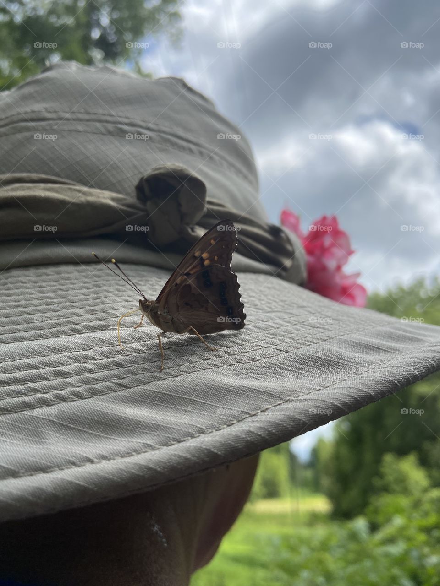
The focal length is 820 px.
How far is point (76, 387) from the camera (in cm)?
20.8
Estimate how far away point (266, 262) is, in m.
0.32
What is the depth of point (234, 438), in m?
0.20
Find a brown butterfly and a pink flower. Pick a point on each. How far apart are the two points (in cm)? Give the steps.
Brown butterfly: pixel (196, 290), depth ≈ 26.0 cm
Pink flower: pixel (327, 259), depth ≈ 38.6 cm
Gap across the image ≈ 6.0 cm
Depth gap = 38.6 − 26.0 = 12.6 cm
Straight-line distance = √(gap across the image² + depth gap²) = √(6.0² + 12.6²) = 14.0 cm
